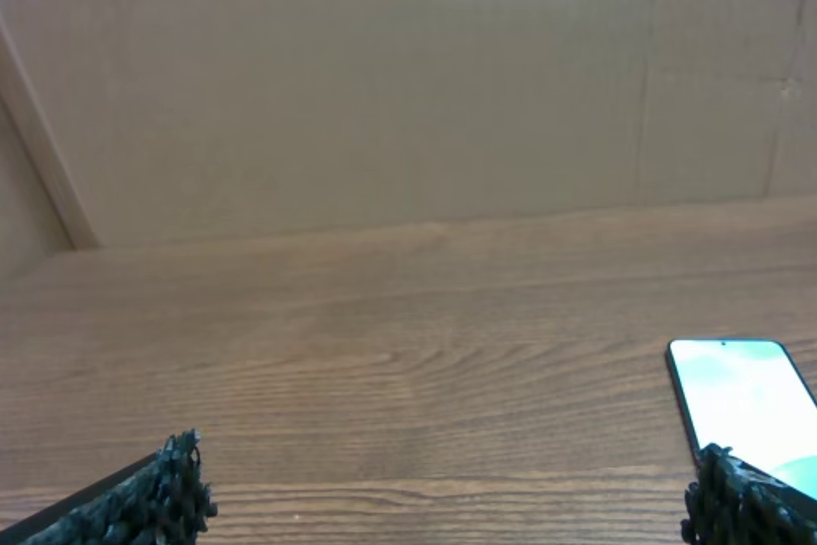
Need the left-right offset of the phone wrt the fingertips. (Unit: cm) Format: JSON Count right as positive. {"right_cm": 17.3}
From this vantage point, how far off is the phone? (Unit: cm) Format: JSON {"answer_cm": 30.2}
